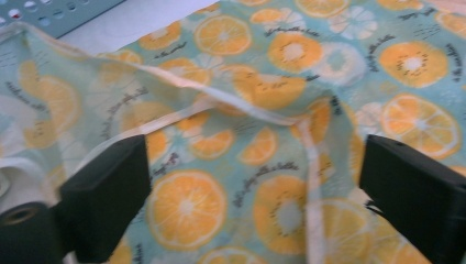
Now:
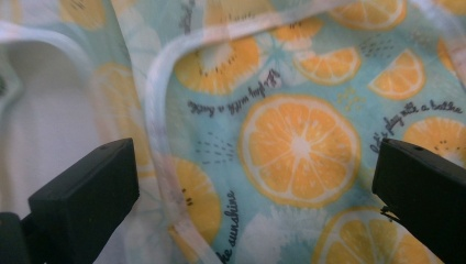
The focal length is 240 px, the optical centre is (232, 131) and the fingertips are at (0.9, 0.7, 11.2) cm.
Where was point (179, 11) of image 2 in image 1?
[101, 126]
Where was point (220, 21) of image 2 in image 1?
[134, 125]
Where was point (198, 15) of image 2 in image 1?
[115, 126]
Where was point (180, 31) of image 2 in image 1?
[102, 139]
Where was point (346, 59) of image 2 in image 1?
[224, 139]
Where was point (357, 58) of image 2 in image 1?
[231, 137]
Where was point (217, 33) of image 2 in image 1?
[131, 133]
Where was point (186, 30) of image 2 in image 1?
[107, 137]
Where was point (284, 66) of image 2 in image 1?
[181, 149]
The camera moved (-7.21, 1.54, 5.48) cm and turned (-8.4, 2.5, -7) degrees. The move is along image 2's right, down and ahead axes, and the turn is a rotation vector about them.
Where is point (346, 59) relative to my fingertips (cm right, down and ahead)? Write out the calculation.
Match in image 1: (224, 139)
Lens distortion: small
Without the rotation = (224, 139) rotated by (8.4, -2.5, 7) degrees = (215, 102)
Parallax in x = 215 - 346 = -131 px
Pixels from centre = 215 - 232 = -17 px
Depth = (focal length * move right - pixels from centre * move ahead) / parallax = (240 * (-7.21) - (-17) * 5.48) / (-131) = (-1730.4 - (-93.16)) / (-131) = -1637.24 / (-131) = 12.5 cm
Right of the camera = (x - centre x) * depth / focal length = (346 - 232) * 12.5 / 240 = 5.9 cm
Down from the camera = (y - centre y) * depth / focal length = (59 - 131) * 12.5 / 240 = -3.8 cm
From the fingertips = (right, down, depth) - fingertips = (5.9, -3.8, 12.5) - (0.9, 0.7, 11.2) = (5.0, -4.5, 1.3) cm
Would the fingertips close on that exact spot? no
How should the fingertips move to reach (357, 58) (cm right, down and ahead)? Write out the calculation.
Match in image 1: (231, 137)
Lens distortion: small
Without the rotation = (231, 137) rotated by (8.4, -2.5, 7) degrees = (222, 101)
Parallax in x = 222 - 357 = -135 px
Pixels from centre = 222 - 232 = -10 px
Depth = (focal length * move right - pixels from centre * move ahead) / parallax = (240 * (-7.21) - (-10) * 5.48) / (-135) = (-1730.4 - (-54.8)) / (-135) = -1675.6 / (-135) = 12.4 cm
Right of the camera = (x - centre x) * depth / focal length = (357 - 232) * 12.4 / 240 = 6.5 cm
Down from the camera = (y - centre y) * depth / focal length = (58 - 131) * 12.4 / 240 = -3.8 cm
From the fingertips = (right, down, depth) - fingertips = (6.5, -3.8, 12.4) - (0.9, 0.7, 11.2) = (5.6, -4.5, 1.2) cm
Would the fingertips close on that exact spot? no
